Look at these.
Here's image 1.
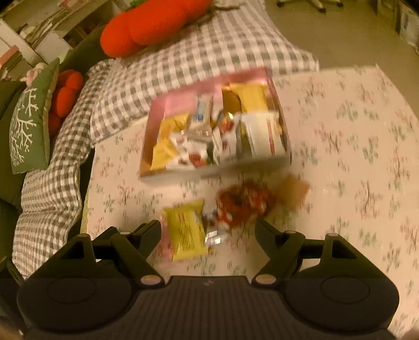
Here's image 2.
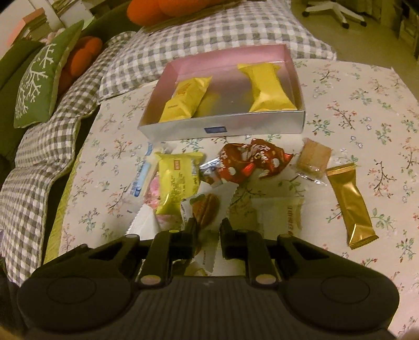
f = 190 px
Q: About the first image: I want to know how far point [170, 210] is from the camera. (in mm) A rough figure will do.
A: The distance from the camera to point [170, 210] comes out to 272 millimeters.
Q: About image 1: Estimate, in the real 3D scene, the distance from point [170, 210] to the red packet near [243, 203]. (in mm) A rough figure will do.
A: Taking depth into account, point [170, 210] and the red packet near [243, 203] are 103 millimeters apart.
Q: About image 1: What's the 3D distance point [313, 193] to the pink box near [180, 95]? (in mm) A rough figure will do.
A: distance from point [313, 193] to the pink box near [180, 95] is roughly 316 millimeters
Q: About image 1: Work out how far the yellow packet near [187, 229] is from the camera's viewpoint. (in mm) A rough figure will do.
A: The distance from the camera to the yellow packet near [187, 229] comes out to 260 millimeters.
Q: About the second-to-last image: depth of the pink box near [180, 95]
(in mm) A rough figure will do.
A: The distance between the lens and the pink box near [180, 95] is 385 millimeters.
